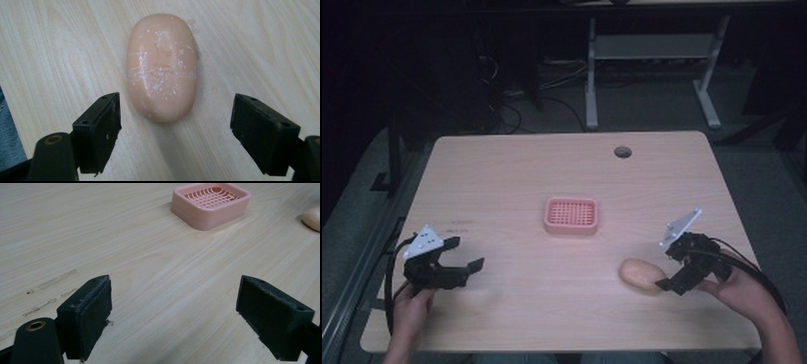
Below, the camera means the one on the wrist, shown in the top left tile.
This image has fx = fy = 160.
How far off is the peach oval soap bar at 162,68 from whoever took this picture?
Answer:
Around 12.6 centimetres
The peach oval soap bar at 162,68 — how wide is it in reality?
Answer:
Around 5.5 centimetres
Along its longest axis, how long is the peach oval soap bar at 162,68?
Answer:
Around 9.0 centimetres
